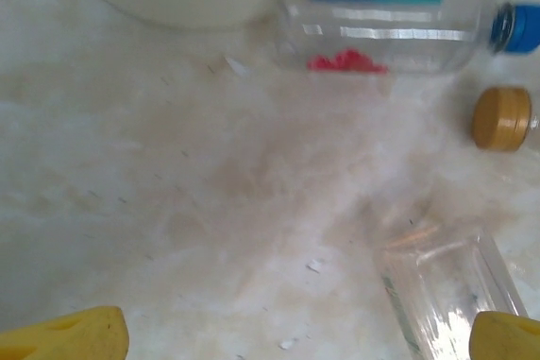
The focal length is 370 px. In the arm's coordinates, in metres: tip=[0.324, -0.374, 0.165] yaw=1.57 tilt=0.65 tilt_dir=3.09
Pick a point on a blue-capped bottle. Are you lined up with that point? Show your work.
Blue-capped bottle: at (401, 18)
Going straight down, the gripper lands at: (289, 291)
Gap right in the image ≈ 0.063 m
Gap up in the image ≈ 0.158 m
Image right, in the arm's axes = (cos(yaw), sin(yaw)) = (cos(1.57), sin(1.57)) = (0.001, 1.000)
Image up, in the arm's axes = (-sin(yaw), cos(yaw)) = (-1.000, 0.001)
Move = gap right * image right + gap up * image up = 0.063 * (0.001, 1.000) + 0.158 * (-1.000, 0.001) = (-0.158, 0.063) m
Target = tip + move = (0.324, -0.374) + (-0.158, 0.063) = (0.166, -0.311) m
Length of the move = sqrt((-0.158)^2 + 0.063^2) = 0.170 m
Lined up (within 0.02 m)? 0.170 >= 0.02, so no
